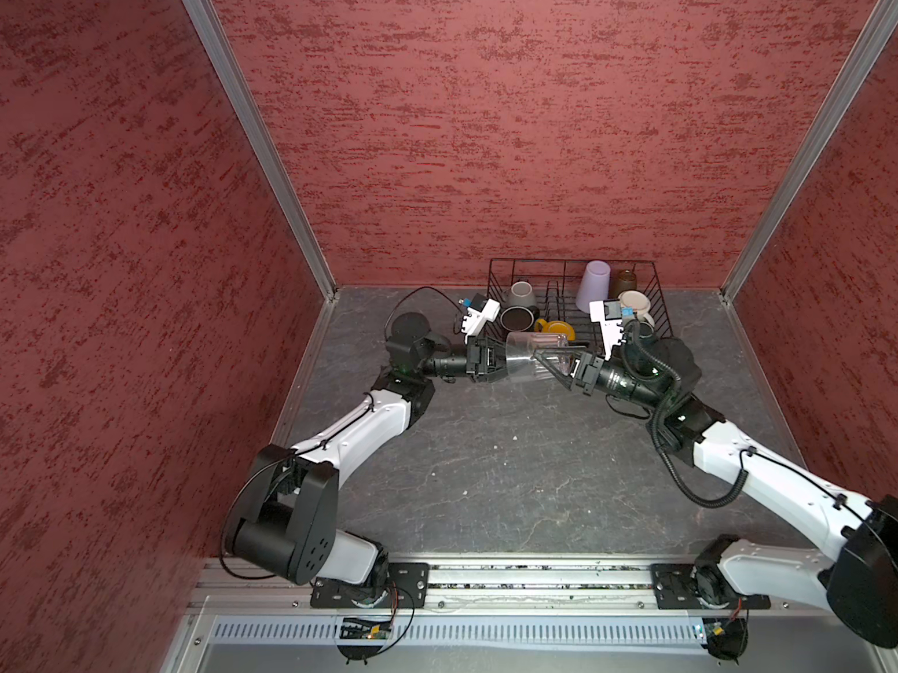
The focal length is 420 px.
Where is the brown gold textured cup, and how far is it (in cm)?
(626, 279), 112.9 cm
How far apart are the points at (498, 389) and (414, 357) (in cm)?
42.4
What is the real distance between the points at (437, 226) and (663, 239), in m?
0.61
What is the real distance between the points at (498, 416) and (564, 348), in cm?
41.2
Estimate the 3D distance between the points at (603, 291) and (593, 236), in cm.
15.3
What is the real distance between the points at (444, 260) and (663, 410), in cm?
79.1
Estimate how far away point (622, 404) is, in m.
1.00
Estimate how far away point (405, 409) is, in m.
0.61
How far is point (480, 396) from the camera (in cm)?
101.1
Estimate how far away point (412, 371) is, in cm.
65.1
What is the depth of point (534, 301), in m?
1.08
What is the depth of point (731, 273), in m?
1.23
